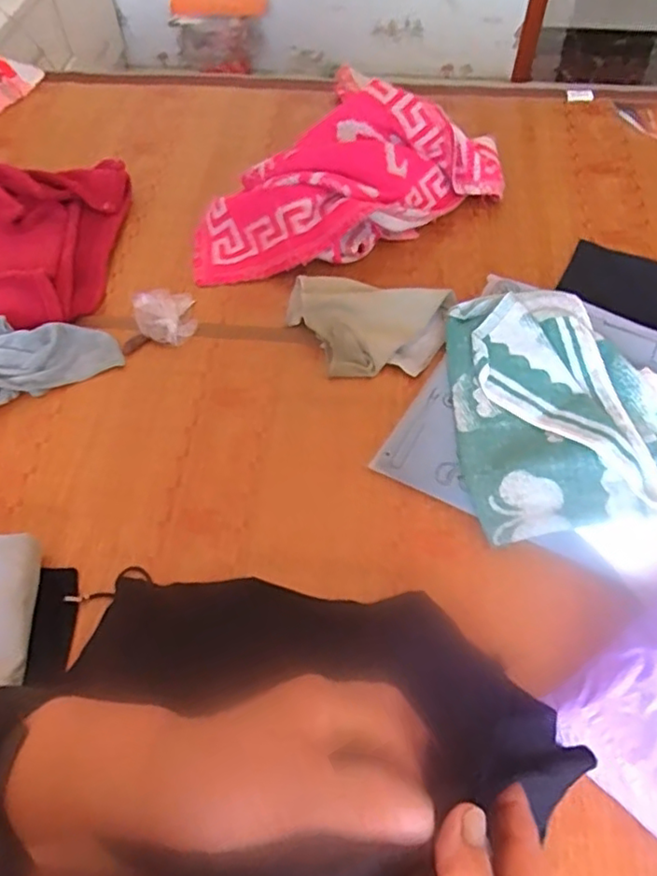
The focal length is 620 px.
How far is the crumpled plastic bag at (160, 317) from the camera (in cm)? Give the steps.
Edge pixels: (134, 319), (195, 320)
True size ≈ 9.6 cm
Size in pixels = √((195 − 134)² + (320 − 319)²) = 61 px
Distance from the camera = focal length × true size ÷ size in pixels = 620 × 9.6 ÷ 61 = 97.6 cm
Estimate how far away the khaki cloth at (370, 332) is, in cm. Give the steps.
Edge pixels: (286, 321), (444, 339)
True size ≈ 23.8 cm
Size in pixels = √((444 − 286)² + (339 − 321)²) = 159 px
Distance from the camera = focal length × true size ÷ size in pixels = 620 × 23.8 ÷ 159 = 92.8 cm
